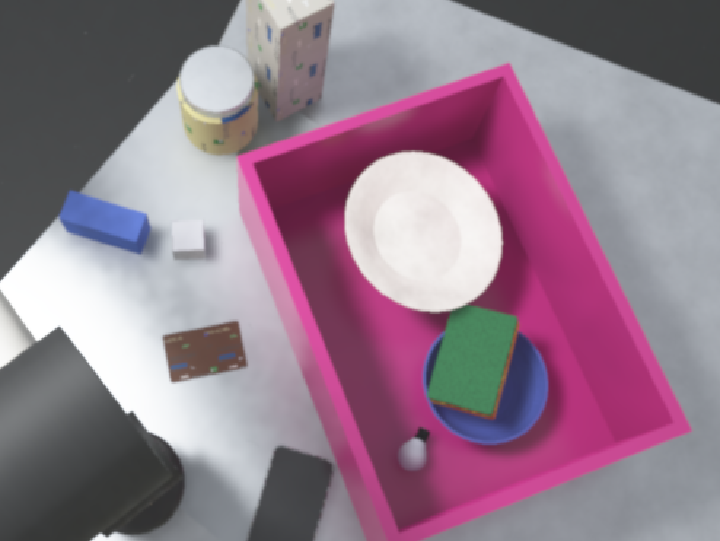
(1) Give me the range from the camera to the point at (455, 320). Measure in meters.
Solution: 1.118 meters or so.
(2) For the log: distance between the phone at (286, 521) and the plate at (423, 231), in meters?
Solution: Straight line: 0.336 meters.
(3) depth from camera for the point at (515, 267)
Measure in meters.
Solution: That's 1.210 meters.
